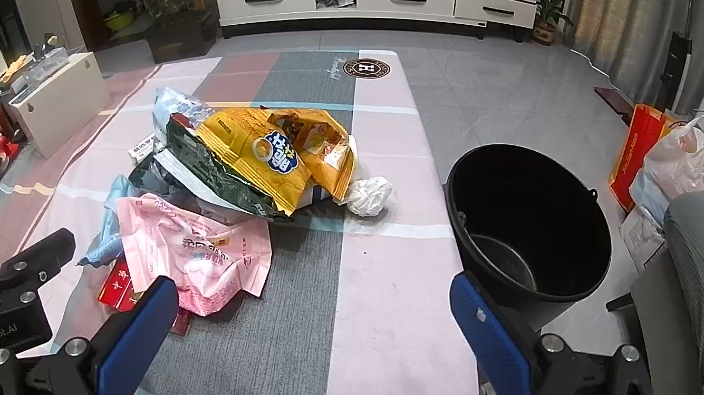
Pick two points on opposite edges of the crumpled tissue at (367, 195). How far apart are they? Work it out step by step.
Actual size: about 4.1 cm
Edges: (359, 216), (375, 176)
Size in the image = sqrt((375 - 359)^2 + (216 - 176)^2) = 43 px
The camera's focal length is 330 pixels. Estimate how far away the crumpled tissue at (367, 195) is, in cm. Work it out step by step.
Distance = focal length * actual size / size in the image = 330 * 4.1 / 43 = 31.5 cm
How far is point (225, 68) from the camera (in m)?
0.591
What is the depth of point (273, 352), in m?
0.232
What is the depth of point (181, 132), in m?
0.263
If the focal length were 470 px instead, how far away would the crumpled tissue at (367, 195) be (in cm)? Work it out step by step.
Distance = focal length * actual size / size in the image = 470 * 4.1 / 43 = 44.8 cm
